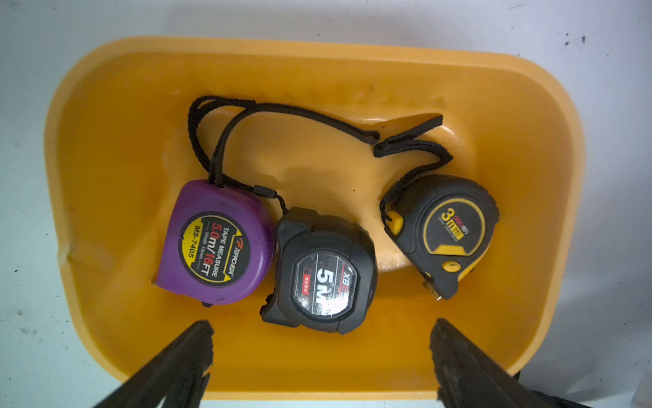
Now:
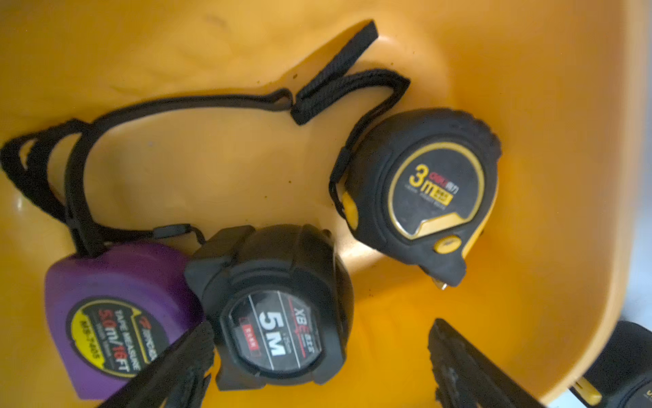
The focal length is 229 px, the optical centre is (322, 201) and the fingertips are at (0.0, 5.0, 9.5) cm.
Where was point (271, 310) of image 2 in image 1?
[328, 269]
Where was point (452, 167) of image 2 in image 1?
[468, 217]
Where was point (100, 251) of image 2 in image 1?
[220, 185]
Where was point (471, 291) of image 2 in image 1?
[454, 310]
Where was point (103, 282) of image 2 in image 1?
[228, 205]
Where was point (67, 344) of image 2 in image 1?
[176, 239]
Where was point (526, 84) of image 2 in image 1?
[521, 185]
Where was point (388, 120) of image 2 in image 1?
[434, 175]
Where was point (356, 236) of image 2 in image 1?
[395, 240]
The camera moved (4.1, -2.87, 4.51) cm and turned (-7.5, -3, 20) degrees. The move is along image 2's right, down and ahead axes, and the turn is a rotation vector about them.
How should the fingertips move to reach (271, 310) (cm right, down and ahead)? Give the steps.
In image 1: (328, 269)
Lens distortion: small
With the camera's turn undone = (328, 269) rotated by (7.5, 3, -20) degrees = (357, 230)
Parallax in x = 357 - 271 = 86 px
Pixels from centre = 357 - 322 = 35 px
Depth = (focal length * move right - pixels from centre * move ahead) / parallax = (229 * 4.1 - 35 * 4.51) / 86 = (938.9 - 157.85) / 86 = 781.05 / 86 = 9.1 cm
Right of the camera: about -2.0 cm
Down from the camera: about 4.0 cm
Offset = (right, down, depth) - fingertips = (-2.0, 4.0, 9.1) - (0.0, 5.0, 9.5) = (-2.0, -1.0, -0.4) cm
Between the fingers? maybe
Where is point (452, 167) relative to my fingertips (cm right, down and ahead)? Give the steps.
In image 1: (468, 217)
Lens distortion: small, but non-square pixels can throw off triangulation
Estimated depth: about 8.7 cm
Right of the camera = (x - centre x) * depth / focal length = (452 - 322) * 8.7 / 229 = 4.9 cm
Down from the camera = (y - centre y) * depth / focal length = (167 - 201) * 8.7 / 229 = -1.3 cm
Offset = (right, down, depth) - fingertips = (4.9, -1.3, 8.7) - (0.0, 5.0, 9.5) = (4.9, -6.3, -0.8) cm
Between the fingers? no
